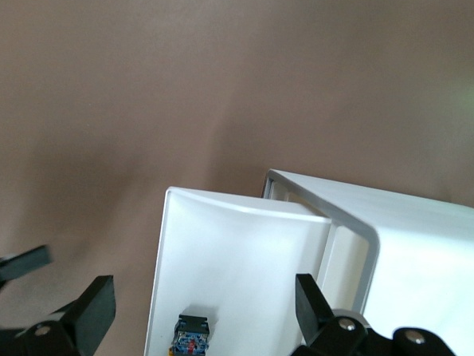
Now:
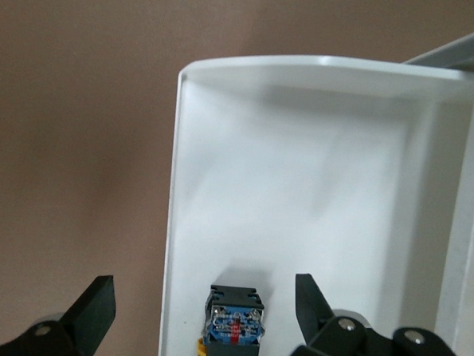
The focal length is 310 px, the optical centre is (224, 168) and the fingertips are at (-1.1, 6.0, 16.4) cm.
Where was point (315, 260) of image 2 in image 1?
[245, 302]
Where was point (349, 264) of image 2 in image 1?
[266, 305]
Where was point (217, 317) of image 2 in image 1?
[181, 338]
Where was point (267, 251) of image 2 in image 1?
[215, 295]
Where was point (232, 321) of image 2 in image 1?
[189, 340]
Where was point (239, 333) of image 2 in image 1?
[193, 347]
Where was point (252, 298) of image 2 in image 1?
[203, 325]
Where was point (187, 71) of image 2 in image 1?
[173, 192]
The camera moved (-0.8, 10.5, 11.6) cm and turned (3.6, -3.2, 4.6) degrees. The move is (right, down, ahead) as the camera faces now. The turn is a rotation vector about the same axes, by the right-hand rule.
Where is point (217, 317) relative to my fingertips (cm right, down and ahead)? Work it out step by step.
Match in image 1: (181, 338)
Lens distortion: small
Corrected for the turn = (181, 338) rotated by (-3.6, 3.2, -4.6) degrees = (212, 366)
Parallax in y = 366 - 317 = 49 px
Pixels from centre = 366 - 168 = 198 px
Depth = (focal length * move down - pixels from centre * move ahead) / parallax = (310 * 10.5 - 198 * 11.6) / 49 = (3255 - 2296.8) / 49 = 958.2 / 49 = 19.6 cm
Right of the camera ~ -0.5 cm
Down from the camera ~ 9.6 cm
From the fingertips = (right, down, depth) - fingertips = (-0.5, 9.6, 19.6) - (-1.1, 6.0, 16.4) = (0.6, 3.6, 3.2) cm
Between the fingers? no
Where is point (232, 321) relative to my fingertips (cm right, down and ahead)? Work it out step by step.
Match in image 1: (189, 340)
Lens distortion: too large to triangulate
Depth ~ 18.7 cm
Right of the camera = (x - centre x) * depth / focal length = (232 - 224) * 18.7 / 310 = 0.5 cm
Down from the camera = (y - centre y) * depth / focal length = (321 - 168) * 18.7 / 310 = 9.2 cm
From the fingertips = (right, down, depth) - fingertips = (0.5, 9.2, 18.7) - (-1.1, 6.0, 16.4) = (1.6, 3.2, 2.3) cm
Between the fingers? no
